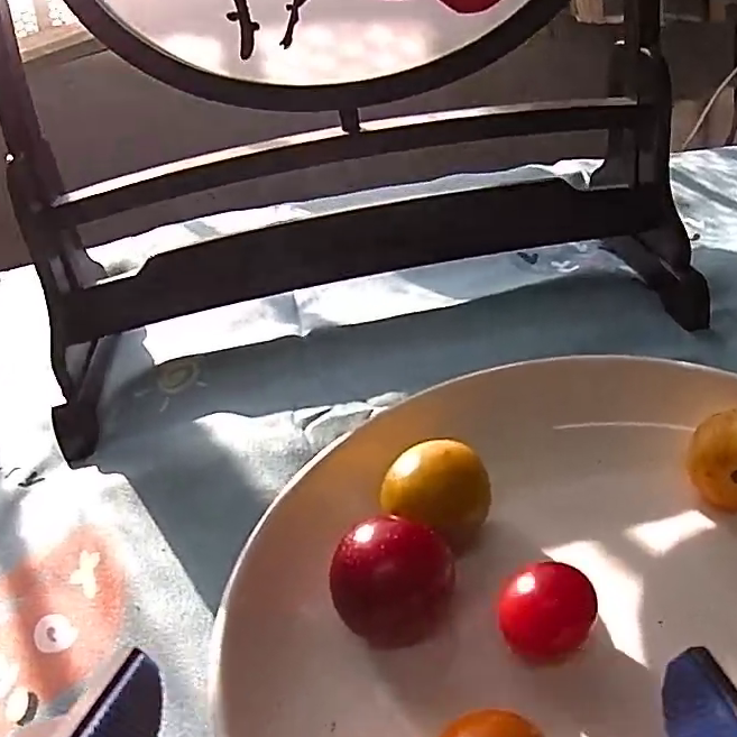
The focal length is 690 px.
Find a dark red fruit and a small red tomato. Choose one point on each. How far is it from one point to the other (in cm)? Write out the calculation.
Dark red fruit: at (390, 579), depth ≈ 20.9 cm
Small red tomato: at (547, 610), depth ≈ 20.2 cm
Gap in the image plane ≈ 4.8 cm
Depth gap = 20.9 − 20.2 = 0.7 cm
Straight-line distance = √(gap in the image plane² + depth gap²) = √(4.8² + 0.7²) = 4.9 cm
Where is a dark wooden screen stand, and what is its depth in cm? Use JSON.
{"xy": [366, 223], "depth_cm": 36.7}
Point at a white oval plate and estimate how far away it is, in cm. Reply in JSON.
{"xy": [635, 414], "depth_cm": 27.9}
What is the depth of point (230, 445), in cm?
30.1
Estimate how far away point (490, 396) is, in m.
0.283
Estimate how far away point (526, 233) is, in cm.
38.5
